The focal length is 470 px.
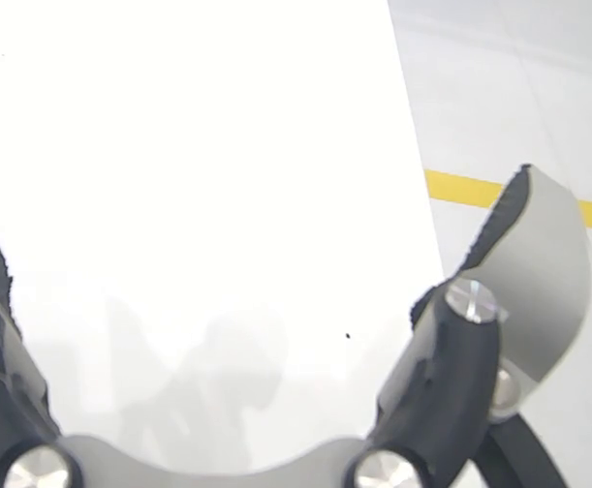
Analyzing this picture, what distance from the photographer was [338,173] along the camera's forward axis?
0.904ft

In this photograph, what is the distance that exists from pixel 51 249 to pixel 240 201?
9.8cm

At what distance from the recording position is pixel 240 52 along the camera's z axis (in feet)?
0.98

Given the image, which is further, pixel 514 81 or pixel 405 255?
pixel 514 81

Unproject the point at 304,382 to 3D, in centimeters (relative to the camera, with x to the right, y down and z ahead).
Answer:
(0.4, 6.1, 21.7)

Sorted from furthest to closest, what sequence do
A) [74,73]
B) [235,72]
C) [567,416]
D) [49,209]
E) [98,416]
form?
[567,416]
[235,72]
[74,73]
[49,209]
[98,416]

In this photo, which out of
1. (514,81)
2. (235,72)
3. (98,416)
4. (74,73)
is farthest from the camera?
(514,81)

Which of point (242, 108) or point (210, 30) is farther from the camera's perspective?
point (210, 30)

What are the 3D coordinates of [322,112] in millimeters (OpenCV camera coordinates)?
(18, -83, 295)

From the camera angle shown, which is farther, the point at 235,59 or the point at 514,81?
the point at 514,81

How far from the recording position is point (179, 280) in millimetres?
219

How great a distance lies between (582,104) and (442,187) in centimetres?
78.1

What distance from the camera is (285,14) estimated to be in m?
0.33

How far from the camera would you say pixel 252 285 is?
0.23 metres

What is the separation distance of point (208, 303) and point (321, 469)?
6.22 inches

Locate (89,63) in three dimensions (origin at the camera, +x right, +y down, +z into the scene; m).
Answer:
(-0.124, -0.109, 0.257)

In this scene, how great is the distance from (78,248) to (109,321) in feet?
0.13

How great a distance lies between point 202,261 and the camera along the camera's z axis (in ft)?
0.74

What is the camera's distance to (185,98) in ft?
0.88

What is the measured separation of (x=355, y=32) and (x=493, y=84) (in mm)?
1481

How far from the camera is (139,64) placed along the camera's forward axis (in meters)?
0.27

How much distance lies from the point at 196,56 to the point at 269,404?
210 millimetres

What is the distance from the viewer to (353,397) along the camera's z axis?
0.22 m
